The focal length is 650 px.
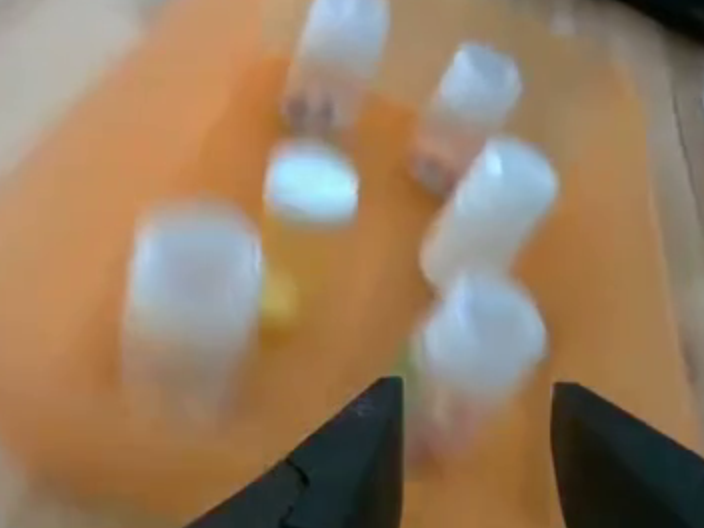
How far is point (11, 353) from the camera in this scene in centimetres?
20.2

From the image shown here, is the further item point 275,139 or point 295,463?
point 275,139

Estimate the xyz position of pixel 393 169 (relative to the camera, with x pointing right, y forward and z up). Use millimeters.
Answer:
(21, 316, 45)

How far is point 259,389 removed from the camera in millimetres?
218

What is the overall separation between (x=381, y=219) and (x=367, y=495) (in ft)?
0.726

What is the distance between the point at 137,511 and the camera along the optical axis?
182 millimetres

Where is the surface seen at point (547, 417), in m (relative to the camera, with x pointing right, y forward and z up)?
(0.077, 0.245, -0.060)

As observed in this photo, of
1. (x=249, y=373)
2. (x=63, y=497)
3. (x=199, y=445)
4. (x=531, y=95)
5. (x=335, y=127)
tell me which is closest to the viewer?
(x=63, y=497)

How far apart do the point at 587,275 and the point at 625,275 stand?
0.105 ft

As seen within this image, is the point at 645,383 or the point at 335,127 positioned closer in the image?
the point at 645,383

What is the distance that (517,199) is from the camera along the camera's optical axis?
0.740ft

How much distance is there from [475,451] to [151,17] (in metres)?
0.259

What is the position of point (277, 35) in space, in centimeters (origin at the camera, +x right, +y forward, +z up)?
(-3.6, 33.5, 11.4)

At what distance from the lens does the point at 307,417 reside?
0.216 meters

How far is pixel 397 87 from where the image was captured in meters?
0.348

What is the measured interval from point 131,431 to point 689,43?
1.875 ft

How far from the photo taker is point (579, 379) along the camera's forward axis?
0.238m

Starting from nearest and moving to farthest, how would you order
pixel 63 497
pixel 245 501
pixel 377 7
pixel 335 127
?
pixel 245 501 < pixel 63 497 < pixel 377 7 < pixel 335 127

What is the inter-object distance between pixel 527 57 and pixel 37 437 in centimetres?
27.4

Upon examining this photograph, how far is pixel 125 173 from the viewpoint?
26.0cm

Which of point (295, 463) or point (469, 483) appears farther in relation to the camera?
point (469, 483)

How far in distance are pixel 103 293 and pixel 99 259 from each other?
0.049 ft

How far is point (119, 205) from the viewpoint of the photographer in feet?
0.820
